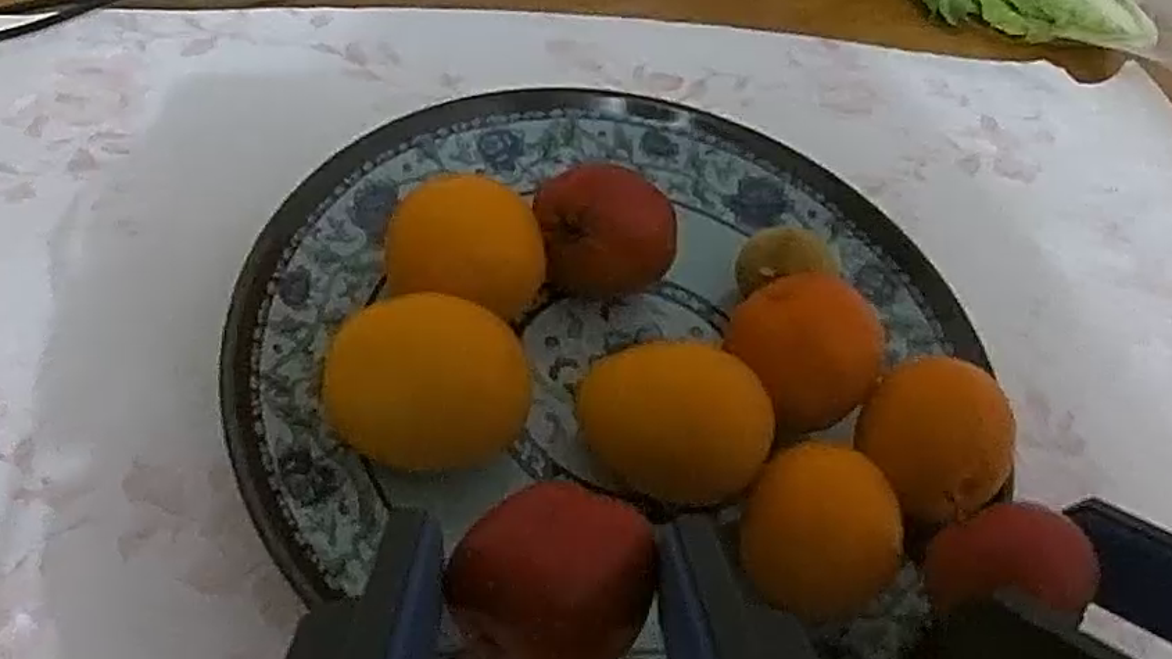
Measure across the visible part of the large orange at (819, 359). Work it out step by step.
Real size ≈ 3.2 cm
Edge pixels: (769, 283), (854, 410)
Size in pixels = √((854 − 769)² + (410 − 283)²) = 153 px
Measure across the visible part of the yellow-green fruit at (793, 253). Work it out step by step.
Real size ≈ 2.4 cm
Edge pixels: (735, 267), (830, 245)
Size in pixels = √((830 − 735)² + (267 − 245)²) = 98 px
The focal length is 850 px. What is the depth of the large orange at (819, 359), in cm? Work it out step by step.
Depth = focal length × real size / size in pixels = 850 × 3.2 / 153 = 17.8 cm
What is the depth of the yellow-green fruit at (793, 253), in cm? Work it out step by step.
Depth = focal length × real size / size in pixels = 850 × 2.4 / 98 = 20.8 cm
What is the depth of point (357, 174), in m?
0.20
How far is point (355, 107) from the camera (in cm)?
24.8
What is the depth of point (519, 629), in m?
0.11
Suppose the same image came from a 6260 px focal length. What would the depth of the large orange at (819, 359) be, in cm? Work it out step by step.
Depth = focal length × real size / size in pixels = 6260 × 3.2 / 153 = 130.9 cm
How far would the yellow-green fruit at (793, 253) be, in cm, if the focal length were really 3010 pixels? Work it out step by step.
Depth = focal length × real size / size in pixels = 3010 × 2.4 / 98 = 73.7 cm
